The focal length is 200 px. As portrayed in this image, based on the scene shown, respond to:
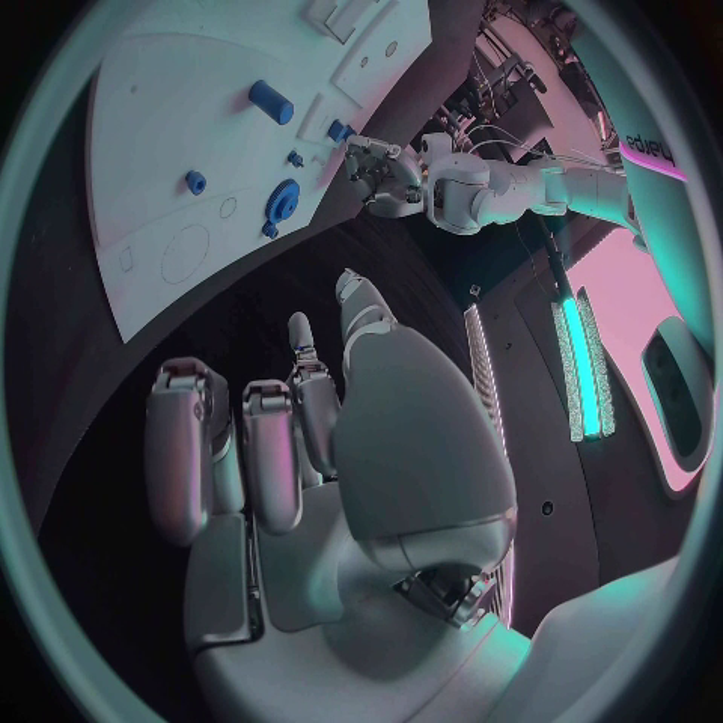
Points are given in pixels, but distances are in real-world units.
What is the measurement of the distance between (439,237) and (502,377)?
1648 millimetres

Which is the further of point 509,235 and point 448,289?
point 448,289

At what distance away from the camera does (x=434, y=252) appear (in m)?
2.456

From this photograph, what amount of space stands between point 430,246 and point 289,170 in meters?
2.672

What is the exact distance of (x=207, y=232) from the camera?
0.172 m

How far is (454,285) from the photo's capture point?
100.55 inches

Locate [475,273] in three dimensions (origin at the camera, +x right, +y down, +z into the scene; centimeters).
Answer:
(159.8, -94.8, 235.5)

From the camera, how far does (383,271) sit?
1.540 metres

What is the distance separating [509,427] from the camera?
1.242 meters

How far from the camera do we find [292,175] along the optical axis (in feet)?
0.784

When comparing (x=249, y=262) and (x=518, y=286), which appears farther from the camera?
(x=518, y=286)

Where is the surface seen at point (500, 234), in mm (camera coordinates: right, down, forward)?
(1824, -1287, 1984)

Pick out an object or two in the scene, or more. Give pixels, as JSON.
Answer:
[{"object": "board", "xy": [166, 167]}]

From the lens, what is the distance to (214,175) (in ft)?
0.423

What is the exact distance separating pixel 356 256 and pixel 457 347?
141.9cm

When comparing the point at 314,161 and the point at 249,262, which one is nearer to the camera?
the point at 314,161

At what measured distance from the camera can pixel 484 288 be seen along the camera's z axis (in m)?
2.385

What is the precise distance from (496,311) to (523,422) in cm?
128.9
